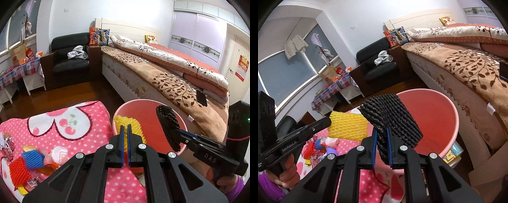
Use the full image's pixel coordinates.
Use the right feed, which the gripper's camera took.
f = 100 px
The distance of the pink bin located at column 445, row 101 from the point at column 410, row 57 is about 45.1 in.
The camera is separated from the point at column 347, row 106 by 73.6 in.
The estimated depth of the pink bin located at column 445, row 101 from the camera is 7.1 in.
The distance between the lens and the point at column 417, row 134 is 4.9 in.
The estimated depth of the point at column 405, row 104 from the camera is 11.3 in.
